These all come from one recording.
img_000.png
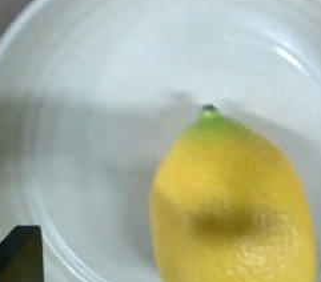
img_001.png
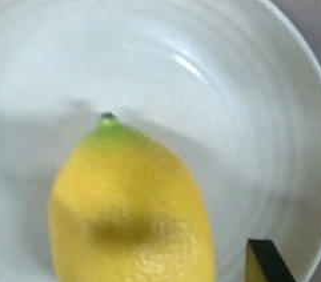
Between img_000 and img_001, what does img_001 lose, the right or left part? Left
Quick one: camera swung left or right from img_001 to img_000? Left
